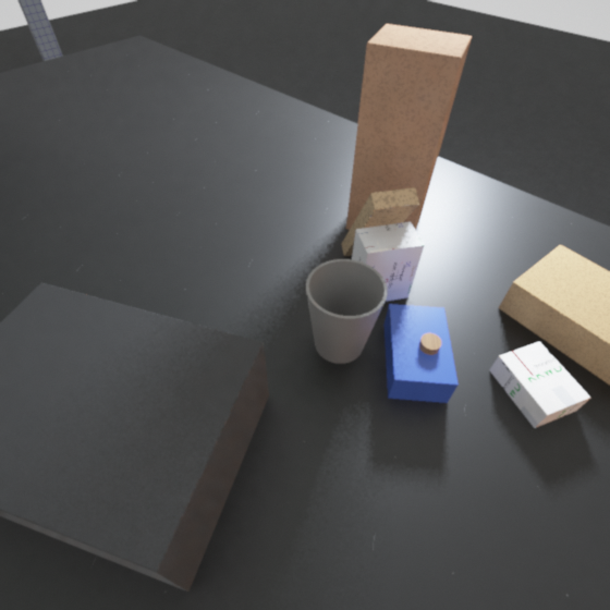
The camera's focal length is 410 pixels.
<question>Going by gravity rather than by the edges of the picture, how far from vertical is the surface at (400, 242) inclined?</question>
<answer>89 degrees</answer>
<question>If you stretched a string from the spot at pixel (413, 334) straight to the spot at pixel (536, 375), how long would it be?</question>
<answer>129 millimeters</answer>
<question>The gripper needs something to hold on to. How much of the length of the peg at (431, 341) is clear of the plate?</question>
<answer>10 millimeters</answer>
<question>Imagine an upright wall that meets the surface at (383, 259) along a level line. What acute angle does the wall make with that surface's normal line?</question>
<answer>90 degrees</answer>
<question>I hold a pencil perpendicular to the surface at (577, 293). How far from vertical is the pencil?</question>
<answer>0 degrees</answer>
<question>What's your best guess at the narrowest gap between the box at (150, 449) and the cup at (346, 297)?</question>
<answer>64 millimeters</answer>
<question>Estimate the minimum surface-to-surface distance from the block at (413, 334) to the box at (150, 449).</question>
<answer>126 millimeters</answer>
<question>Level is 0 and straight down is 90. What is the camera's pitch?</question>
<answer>49 degrees</answer>
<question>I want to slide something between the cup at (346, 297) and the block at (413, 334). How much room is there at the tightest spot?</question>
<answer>21 millimeters</answer>
